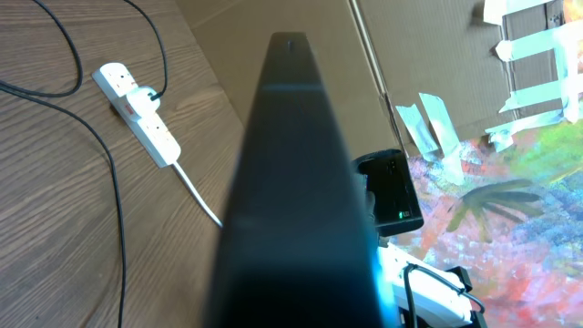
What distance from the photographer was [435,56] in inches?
30.32

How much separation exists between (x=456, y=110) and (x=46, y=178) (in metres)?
0.922

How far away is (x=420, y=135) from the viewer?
0.877 meters

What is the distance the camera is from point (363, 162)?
0.244m

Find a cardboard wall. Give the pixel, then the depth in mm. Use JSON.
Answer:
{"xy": [437, 55], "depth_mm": 768}

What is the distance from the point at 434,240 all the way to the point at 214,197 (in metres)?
0.803

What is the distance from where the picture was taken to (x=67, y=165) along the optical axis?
42.8 centimetres

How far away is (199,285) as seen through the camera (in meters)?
0.589

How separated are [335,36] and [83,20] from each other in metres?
0.560

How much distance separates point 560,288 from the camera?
1.082m

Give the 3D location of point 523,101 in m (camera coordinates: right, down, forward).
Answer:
(0.623, -0.170, 0.791)

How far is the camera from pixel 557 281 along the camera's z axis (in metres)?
1.071

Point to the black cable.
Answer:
[113,182]

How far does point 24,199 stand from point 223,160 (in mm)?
459

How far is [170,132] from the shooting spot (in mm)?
644

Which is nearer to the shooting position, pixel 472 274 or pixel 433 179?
pixel 433 179

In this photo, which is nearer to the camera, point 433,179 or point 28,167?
point 28,167

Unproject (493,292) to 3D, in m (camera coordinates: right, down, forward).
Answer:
(0.780, 0.498, 1.137)

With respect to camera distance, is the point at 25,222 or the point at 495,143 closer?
the point at 25,222
